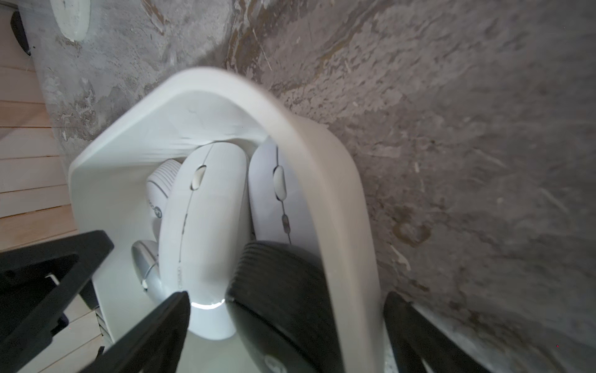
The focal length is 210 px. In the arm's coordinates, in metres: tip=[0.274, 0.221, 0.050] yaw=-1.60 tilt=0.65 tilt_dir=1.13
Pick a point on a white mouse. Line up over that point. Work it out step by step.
White mouse: pixel (205, 224)
Where the gripper would land: (323, 262)
Gap right in the picture ≈ -0.049 m
Gap up in the picture ≈ 0.026 m
Picture right, in the arm's axes = (cos(yaw), sin(yaw)) = (cos(-1.60), sin(-1.60)) = (-0.029, -1.000)
Picture up, in the arm's axes = (-sin(yaw), cos(yaw)) = (1.000, -0.029)
Move = gap right × picture right + gap up × picture up = -0.049 × (-0.029, -1.000) + 0.026 × (1.000, -0.029) = (0.027, 0.048) m
Goal = tip + move = (0.274, 0.221) + (0.027, 0.048) = (0.301, 0.269) m
Length of the move = √(0.027² + 0.048²) = 0.055 m
Lined up before the move (within 0.02 m)? 0.055 ≥ 0.02, so no
